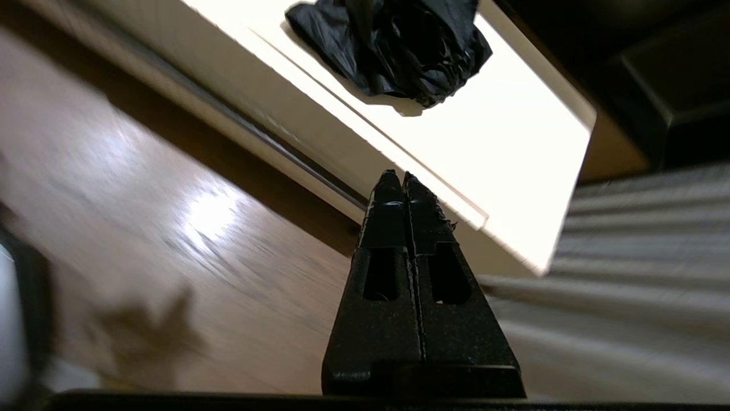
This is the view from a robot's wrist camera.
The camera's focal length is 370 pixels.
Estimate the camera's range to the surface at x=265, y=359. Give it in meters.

0.735 m

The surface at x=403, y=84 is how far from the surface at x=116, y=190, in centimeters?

58.8 cm

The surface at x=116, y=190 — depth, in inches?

26.6 in

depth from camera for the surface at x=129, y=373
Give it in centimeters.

64.0 cm

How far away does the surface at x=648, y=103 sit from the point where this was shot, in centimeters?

74.9 cm

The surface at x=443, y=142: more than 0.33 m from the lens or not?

yes

